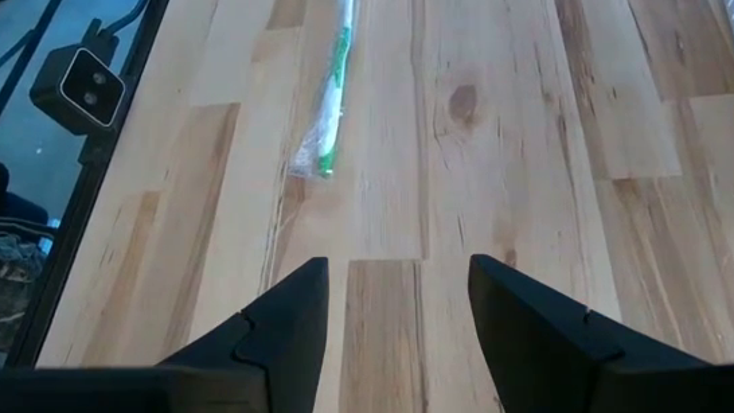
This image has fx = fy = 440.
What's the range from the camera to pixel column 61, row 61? 29.0 cm.
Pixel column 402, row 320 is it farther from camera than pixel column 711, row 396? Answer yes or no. Yes.
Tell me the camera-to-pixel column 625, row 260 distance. 21.2 cm.
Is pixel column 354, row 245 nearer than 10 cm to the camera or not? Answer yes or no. No.
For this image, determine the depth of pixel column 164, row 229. 27.2 cm.
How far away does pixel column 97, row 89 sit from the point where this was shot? 30.5 cm.
